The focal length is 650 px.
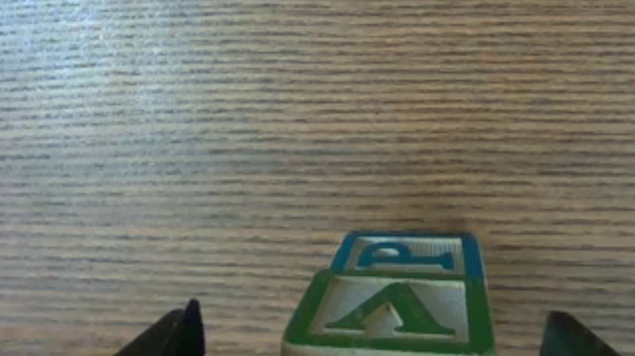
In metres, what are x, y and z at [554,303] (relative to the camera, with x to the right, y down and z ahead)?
(0.053, 0.028, 0.143)

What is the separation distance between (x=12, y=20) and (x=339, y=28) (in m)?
0.08

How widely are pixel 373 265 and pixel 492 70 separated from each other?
0.162 ft

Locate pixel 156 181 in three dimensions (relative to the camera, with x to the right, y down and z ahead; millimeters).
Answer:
(-37, 1, 156)

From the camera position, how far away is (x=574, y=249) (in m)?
0.14

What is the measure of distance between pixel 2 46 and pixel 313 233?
0.09m

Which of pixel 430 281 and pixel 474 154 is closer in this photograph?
pixel 430 281

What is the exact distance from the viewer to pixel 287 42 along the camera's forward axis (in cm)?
14.3

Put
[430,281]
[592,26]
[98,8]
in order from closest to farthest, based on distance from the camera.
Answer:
[430,281], [592,26], [98,8]

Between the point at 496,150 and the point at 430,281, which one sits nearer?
the point at 430,281

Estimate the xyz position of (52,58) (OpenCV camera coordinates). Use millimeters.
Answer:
(-62, -28, 155)

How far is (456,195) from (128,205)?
3.03 inches

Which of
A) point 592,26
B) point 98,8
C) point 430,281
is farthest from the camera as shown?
point 98,8

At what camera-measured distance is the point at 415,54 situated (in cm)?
13.8

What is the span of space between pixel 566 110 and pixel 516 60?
0.01m

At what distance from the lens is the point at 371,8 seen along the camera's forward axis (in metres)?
0.14

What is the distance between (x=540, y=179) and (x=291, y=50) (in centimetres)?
6.2

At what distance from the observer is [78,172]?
0.523 feet

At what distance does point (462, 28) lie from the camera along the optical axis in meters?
0.13

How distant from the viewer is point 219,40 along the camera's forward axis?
14.6cm

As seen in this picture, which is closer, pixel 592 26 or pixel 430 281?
pixel 430 281

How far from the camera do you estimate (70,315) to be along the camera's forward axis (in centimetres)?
16.8

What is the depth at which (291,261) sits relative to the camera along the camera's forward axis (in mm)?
153
